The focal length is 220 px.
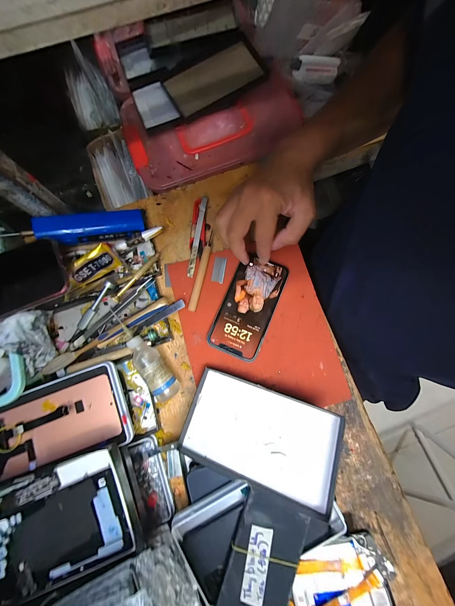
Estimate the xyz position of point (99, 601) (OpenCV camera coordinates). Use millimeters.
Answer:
(-101, 237, 178)

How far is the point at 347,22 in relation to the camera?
378 millimetres

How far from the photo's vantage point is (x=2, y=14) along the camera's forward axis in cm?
15.4

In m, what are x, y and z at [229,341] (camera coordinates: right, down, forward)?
(0.003, 0.054, 0.312)

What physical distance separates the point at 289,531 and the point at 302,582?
0.077m

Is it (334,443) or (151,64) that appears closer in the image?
(334,443)

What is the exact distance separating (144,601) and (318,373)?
268mm

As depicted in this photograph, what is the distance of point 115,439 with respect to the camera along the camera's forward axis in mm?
259

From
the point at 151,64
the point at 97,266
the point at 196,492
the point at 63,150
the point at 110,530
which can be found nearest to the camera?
the point at 110,530

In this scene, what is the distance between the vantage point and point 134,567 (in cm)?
19.6

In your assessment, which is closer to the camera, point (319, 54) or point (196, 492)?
point (196, 492)

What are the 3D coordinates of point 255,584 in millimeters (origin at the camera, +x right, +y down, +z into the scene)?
(30, 304, 241)

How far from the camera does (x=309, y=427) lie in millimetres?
265

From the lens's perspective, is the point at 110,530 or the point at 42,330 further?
the point at 42,330

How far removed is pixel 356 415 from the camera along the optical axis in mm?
306

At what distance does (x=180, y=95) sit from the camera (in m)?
0.394

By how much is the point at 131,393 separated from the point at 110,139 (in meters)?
0.504

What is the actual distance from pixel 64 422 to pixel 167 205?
12.89 inches

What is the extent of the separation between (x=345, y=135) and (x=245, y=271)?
217mm

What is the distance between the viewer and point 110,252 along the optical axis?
1.040 feet

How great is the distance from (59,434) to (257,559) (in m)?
0.263

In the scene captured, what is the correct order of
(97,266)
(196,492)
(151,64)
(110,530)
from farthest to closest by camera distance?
1. (151,64)
2. (97,266)
3. (196,492)
4. (110,530)

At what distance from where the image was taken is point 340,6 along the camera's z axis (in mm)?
367
